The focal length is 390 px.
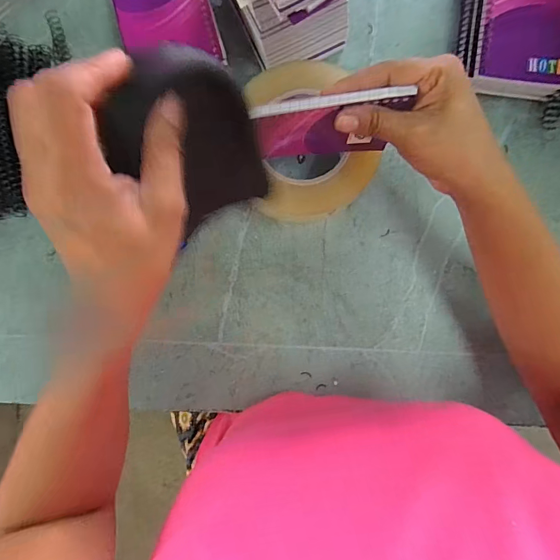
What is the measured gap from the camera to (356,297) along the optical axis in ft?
1.225

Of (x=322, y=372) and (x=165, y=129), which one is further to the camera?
(x=322, y=372)

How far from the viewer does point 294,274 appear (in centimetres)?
37.4

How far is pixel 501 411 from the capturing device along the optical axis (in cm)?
37.4

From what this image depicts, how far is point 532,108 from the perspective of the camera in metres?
0.375

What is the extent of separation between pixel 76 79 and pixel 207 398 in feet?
0.975

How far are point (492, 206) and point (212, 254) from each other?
0.768 feet

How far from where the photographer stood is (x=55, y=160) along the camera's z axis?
15.1cm

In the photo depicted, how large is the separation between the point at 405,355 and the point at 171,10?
374 mm

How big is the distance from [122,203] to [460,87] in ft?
0.692

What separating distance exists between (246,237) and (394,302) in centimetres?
15.2

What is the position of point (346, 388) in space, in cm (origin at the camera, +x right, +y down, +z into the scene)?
(6.1, 10.0, 37.1)

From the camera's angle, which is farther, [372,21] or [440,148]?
[372,21]

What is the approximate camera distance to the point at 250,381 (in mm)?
373

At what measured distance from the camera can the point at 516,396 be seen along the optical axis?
0.365 metres

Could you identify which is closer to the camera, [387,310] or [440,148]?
[440,148]

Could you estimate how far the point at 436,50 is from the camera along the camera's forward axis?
1.231 feet

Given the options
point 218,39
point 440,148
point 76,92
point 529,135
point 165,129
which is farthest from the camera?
point 529,135

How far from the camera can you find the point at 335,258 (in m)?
0.373

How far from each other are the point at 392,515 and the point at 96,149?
0.710ft

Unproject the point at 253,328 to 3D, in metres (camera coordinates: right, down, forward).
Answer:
(-0.026, 0.046, 0.373)

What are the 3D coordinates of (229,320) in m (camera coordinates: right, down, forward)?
(-0.049, 0.038, 0.373)

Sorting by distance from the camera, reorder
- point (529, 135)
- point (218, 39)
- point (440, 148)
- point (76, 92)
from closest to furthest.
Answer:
point (76, 92), point (440, 148), point (218, 39), point (529, 135)
